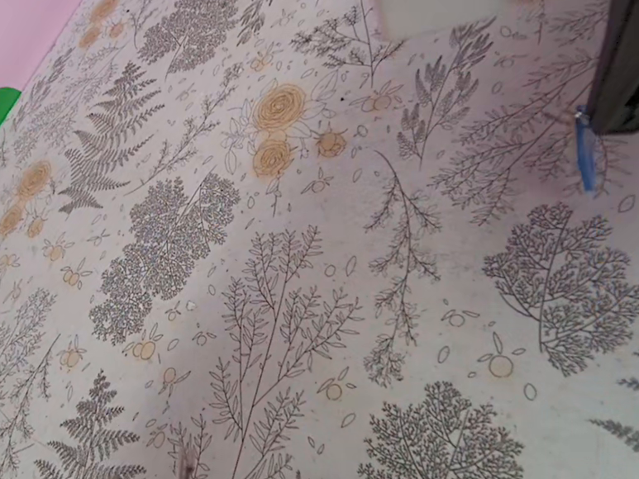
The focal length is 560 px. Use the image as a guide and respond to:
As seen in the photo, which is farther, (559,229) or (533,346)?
(559,229)

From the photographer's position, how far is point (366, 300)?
0.300 metres

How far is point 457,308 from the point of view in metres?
0.284

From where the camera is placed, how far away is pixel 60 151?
46.0 cm

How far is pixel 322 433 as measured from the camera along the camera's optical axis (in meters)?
0.274

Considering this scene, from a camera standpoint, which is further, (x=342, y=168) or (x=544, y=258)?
(x=342, y=168)

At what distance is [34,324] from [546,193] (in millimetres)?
326

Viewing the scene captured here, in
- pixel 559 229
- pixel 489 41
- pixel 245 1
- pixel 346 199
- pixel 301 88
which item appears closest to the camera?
pixel 559 229

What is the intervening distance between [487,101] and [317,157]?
9.6 centimetres

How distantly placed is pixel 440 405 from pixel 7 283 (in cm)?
32.7

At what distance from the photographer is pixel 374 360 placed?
0.283 metres

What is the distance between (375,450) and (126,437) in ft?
0.454

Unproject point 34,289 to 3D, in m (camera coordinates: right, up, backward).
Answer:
(-0.217, -0.037, -0.387)

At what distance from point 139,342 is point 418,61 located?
238 mm

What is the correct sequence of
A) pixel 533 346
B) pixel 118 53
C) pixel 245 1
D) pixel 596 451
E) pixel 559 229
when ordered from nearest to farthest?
1. pixel 596 451
2. pixel 533 346
3. pixel 559 229
4. pixel 245 1
5. pixel 118 53

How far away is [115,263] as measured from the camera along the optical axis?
37.1 cm

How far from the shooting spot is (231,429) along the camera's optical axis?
11.32 inches

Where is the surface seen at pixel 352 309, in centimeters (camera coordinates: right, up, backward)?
(1.3, -3.4, -30.0)

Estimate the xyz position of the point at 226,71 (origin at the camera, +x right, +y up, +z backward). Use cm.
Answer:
(-7.5, 12.3, -42.9)

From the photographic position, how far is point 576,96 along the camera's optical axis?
1.049 ft

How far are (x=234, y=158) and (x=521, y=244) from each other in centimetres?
18.2

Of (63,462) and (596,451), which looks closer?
(596,451)

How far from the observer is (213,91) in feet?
1.389
